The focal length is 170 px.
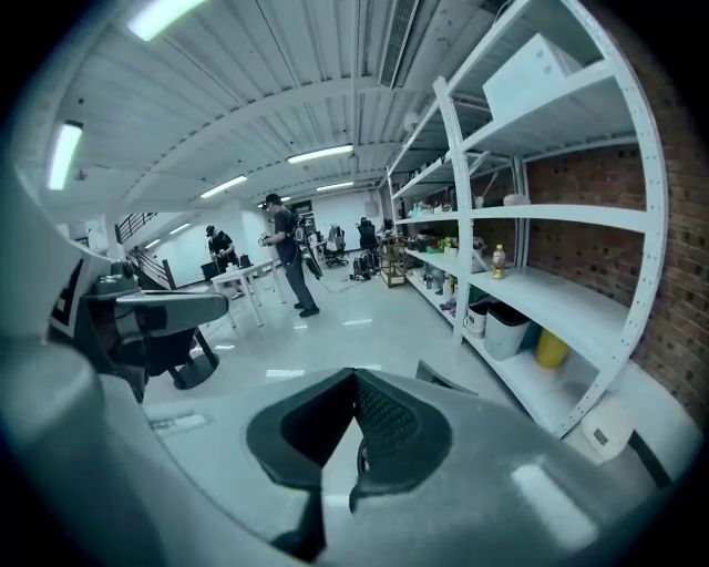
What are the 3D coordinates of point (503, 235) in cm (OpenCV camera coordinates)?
(132.5, -45.4, 118.8)

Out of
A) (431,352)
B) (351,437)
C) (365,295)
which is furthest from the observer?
(365,295)

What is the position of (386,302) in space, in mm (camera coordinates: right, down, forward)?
(384, 225, 2136)

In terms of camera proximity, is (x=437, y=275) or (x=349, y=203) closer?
(x=437, y=275)

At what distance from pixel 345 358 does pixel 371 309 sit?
828 mm

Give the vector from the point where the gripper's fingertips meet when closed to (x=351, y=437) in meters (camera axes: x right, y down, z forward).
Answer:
(-0.017, 0.743, 0.587)

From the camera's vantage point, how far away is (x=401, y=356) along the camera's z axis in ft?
4.015

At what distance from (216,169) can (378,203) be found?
4.347 metres

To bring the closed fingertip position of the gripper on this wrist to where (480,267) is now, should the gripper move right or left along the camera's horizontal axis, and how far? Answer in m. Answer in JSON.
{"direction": "right", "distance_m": 0.874}

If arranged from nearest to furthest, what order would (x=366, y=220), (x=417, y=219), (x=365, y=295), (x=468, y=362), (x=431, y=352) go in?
(x=468, y=362) → (x=431, y=352) → (x=417, y=219) → (x=365, y=295) → (x=366, y=220)

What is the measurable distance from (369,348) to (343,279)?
7.056ft

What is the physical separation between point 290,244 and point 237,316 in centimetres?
162.0

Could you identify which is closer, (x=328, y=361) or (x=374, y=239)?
(x=328, y=361)

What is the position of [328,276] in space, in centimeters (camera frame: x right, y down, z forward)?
(-64.7, -21.4, 382.8)

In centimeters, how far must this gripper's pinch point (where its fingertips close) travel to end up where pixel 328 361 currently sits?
132.5

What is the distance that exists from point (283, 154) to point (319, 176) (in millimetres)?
1849

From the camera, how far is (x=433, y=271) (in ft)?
6.998

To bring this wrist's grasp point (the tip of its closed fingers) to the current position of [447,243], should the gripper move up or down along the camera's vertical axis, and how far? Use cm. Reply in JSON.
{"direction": "up", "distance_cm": 49.8}

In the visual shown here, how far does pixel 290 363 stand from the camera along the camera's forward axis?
1.301 meters

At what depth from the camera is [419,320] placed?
5.364 feet

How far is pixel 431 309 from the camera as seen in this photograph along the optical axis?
179.3cm

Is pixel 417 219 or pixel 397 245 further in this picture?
pixel 397 245

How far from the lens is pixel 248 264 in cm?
204.8

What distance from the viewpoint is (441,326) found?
4.849ft

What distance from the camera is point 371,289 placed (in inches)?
104.43

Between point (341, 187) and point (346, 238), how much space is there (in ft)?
5.298

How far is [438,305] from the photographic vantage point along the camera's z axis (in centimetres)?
152.7
